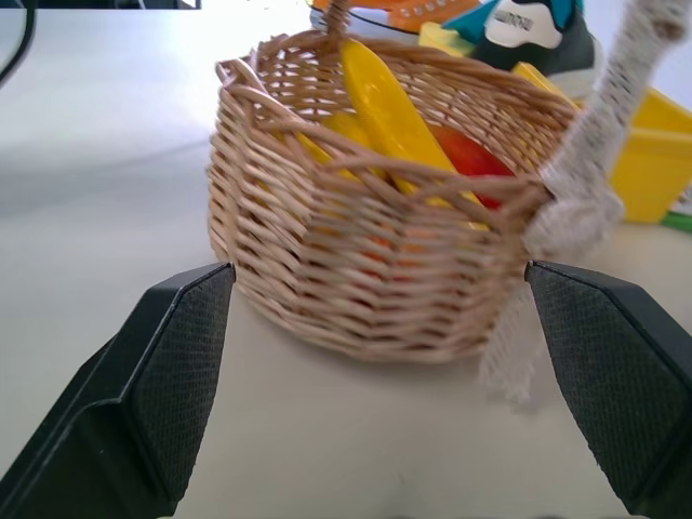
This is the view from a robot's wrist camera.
Q1. Work out how far the point at [575, 141] is from the point at [464, 269]. I need it in metres. Reply in plain English.
A1. approx 0.059 m

Q2. Work out how far the point at [308, 197] is from the point at [311, 303]. I need it in metres. Reply in plain English.
A2. approx 0.052 m

Q3. Work out how far the point at [600, 157] is from the point at [300, 301]. I need it in metres. Reply in plain English.
A3. approx 0.129 m

Q4. Does the point at [300, 301] sit beyond the 0.13 m mark from the camera? Return a boolean.
A4. true

Q5. I need to know which is nearer the camera, the point at [464, 269] or the point at [575, 141]. Reply in plain English.
A5. The point at [575, 141], it seems.

Q6. What is the distance between the camera and the point at [600, 157] (metres)? Reply in plain English.
A6. Somewhere near 0.146 m.

Q7. Estimate the camera's range to the point at [311, 303]. I need it in metres. Reply in plain English.
A7. Maybe 0.190 m.

